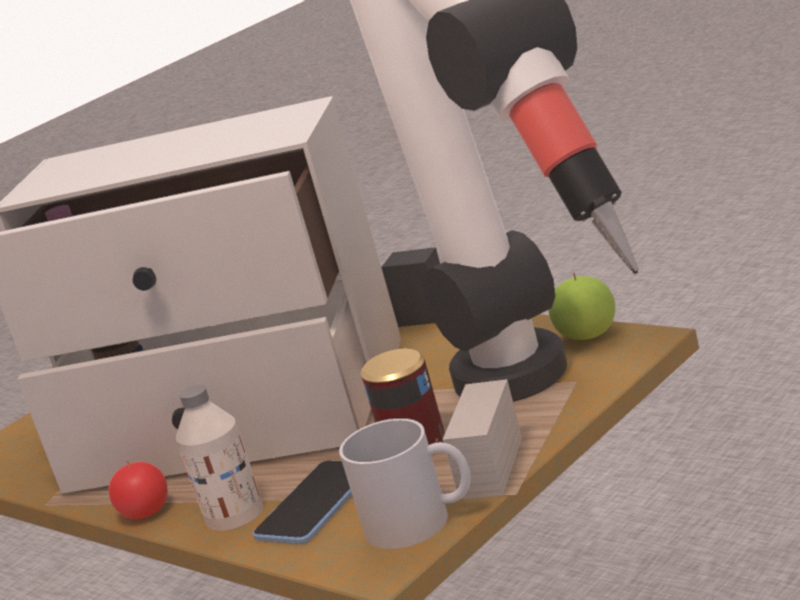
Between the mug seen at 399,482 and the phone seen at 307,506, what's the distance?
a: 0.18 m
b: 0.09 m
a: 0.18 m
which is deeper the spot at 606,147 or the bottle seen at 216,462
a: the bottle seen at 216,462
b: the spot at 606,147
b: the spot at 606,147
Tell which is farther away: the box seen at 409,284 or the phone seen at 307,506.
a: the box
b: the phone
a: the box
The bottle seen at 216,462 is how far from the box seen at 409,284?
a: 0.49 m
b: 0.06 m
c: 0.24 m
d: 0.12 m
a: 0.49 m
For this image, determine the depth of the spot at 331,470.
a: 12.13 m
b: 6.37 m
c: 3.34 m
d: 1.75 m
d: 1.75 m
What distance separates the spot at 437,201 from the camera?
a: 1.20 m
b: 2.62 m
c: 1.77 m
c: 1.77 m
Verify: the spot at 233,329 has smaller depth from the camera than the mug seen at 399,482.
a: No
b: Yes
a: No
